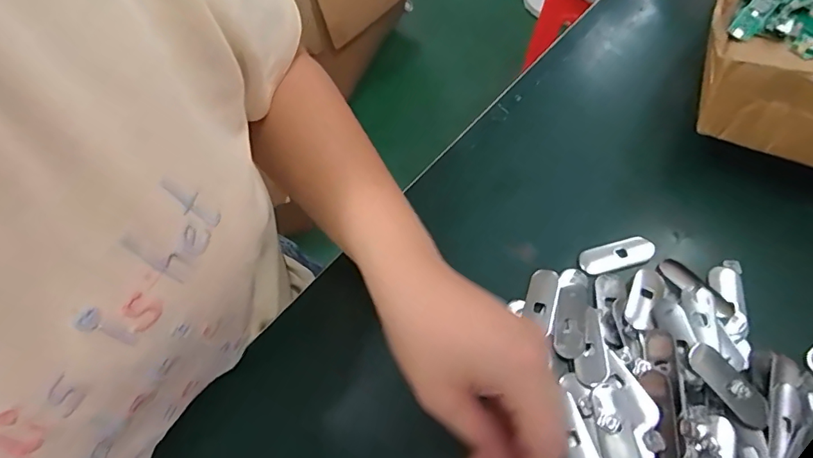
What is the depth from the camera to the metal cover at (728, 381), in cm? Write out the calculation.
Edge pixels: (693, 346), (767, 425)
Physical size across the view ~ 6.0 cm
Size in the image = sqrt((767 - 693)**2 + (425 - 346)**2) = 108 px
Focal length ~ 480 px
Distance = focal length * physical size / size in the image = 480 * 6.0 / 108 = 26.7 cm
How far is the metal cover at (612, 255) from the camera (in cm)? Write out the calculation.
Edge pixels: (579, 265), (654, 245)
Physical size across the view ~ 5.3 cm
Size in the image = sqrt((654 - 579)**2 + (265 - 245)**2) = 78 px
Distance = focal length * physical size / size in the image = 480 * 5.3 / 78 = 32.6 cm
